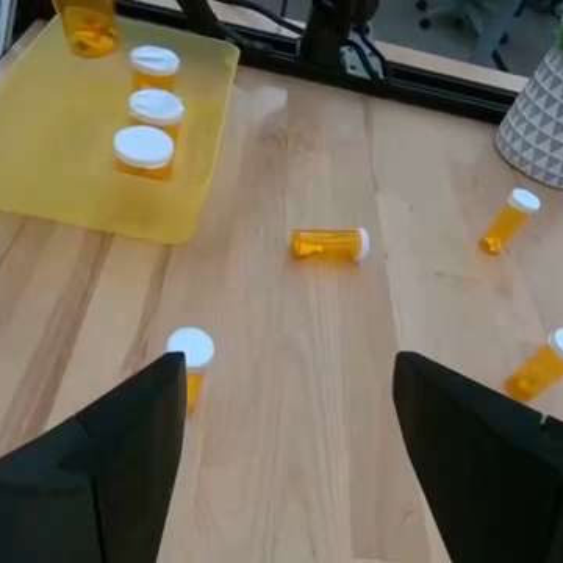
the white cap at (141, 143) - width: 4.3 cm
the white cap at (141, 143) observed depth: 38.4 cm
